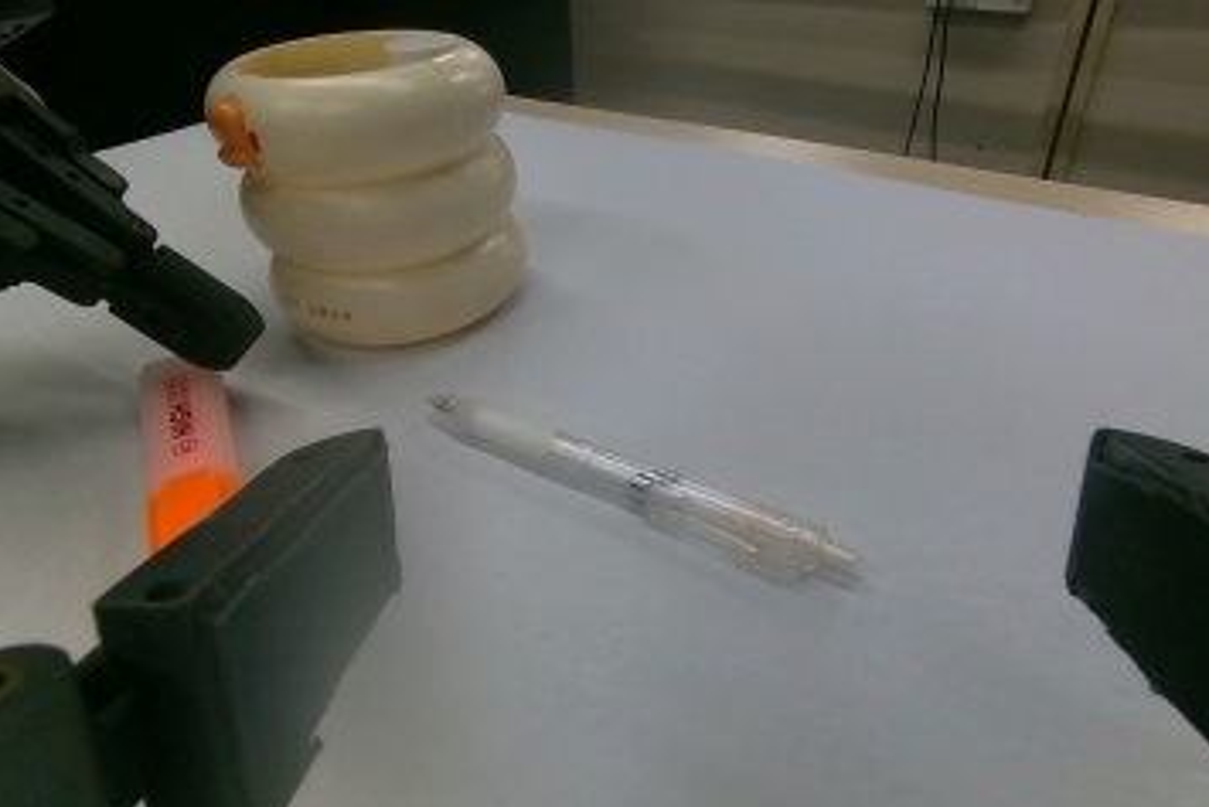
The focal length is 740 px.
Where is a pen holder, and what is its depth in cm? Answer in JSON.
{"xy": [355, 114], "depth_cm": 23.0}
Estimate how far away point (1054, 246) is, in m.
0.33
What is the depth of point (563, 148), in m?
0.47
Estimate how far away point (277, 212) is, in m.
0.25
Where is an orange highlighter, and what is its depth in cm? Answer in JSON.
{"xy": [189, 457], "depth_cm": 21.5}
